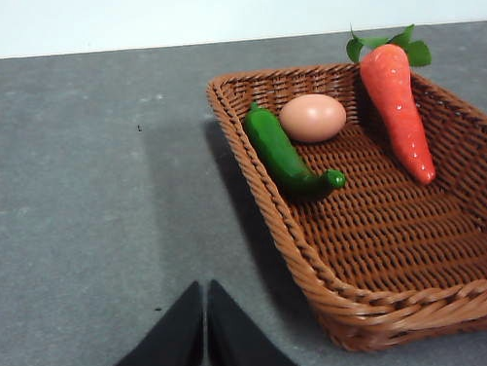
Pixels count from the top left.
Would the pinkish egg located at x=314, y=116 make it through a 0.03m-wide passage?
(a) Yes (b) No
(b)
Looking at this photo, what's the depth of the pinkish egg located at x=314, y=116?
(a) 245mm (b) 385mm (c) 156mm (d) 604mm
(b)
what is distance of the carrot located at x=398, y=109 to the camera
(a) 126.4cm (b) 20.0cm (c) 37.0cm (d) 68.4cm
(c)
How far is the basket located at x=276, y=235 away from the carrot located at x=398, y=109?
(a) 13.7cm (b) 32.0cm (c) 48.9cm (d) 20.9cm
(d)
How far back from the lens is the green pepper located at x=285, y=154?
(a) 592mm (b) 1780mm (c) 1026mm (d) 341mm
(d)
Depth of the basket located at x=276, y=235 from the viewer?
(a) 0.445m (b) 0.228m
(b)
